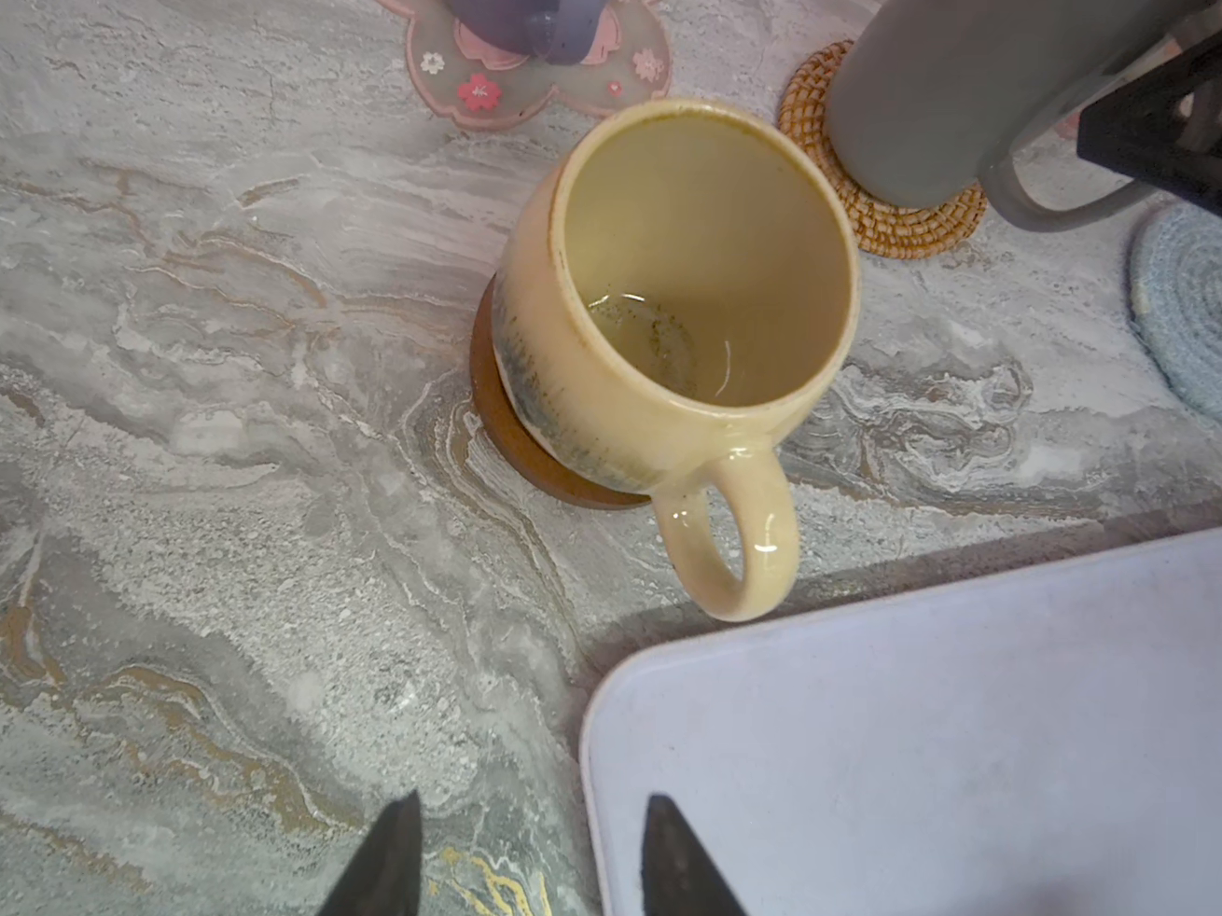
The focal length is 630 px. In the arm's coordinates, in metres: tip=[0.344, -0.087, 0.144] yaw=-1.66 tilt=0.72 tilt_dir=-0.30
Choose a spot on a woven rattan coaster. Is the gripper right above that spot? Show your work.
Woven rattan coaster: pixel (811, 126)
Going straight down, the gripper lands at: (468, 715)
Error right in the image ≈ 0.153 m
Error up in the image ≈ 0.241 m
Image right, in the arm's axes = (cos(yaw), sin(yaw)) = (cos(-1.66), sin(-1.66)) = (-0.089, -0.996)
Image up, in the arm's axes = (-sin(yaw), cos(yaw)) = (0.996, -0.089)
Move = error right × image right + error up × image up = 0.153 × (-0.089, -0.996) + 0.241 × (0.996, -0.089) = (0.226, -0.174) m
Target = tip + move = (0.344, -0.087) + (0.226, -0.174) = (0.570, -0.261) m
Distance to move = √(0.226² + (-0.174)²) = 0.285 m
Lined up (within 0.02 m)? 0.285 ≥ 0.02, so no
